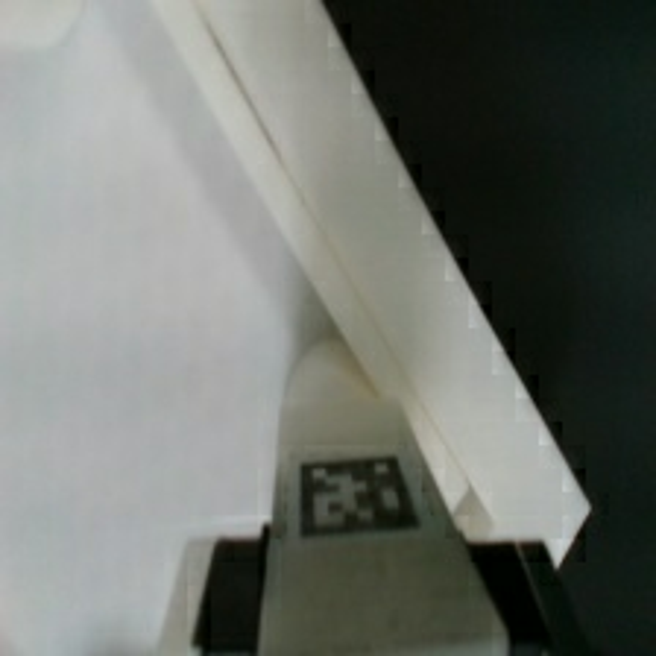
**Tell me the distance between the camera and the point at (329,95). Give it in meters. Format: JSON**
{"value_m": 0.108}

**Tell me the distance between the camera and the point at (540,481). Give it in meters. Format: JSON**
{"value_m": 0.125}

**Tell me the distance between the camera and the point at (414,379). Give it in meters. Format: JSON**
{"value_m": 0.120}

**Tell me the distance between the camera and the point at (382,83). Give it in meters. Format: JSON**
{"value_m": 0.135}

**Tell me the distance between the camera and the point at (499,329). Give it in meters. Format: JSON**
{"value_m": 0.149}

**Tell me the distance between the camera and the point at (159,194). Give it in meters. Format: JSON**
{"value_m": 0.135}

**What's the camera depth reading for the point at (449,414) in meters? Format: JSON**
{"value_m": 0.121}

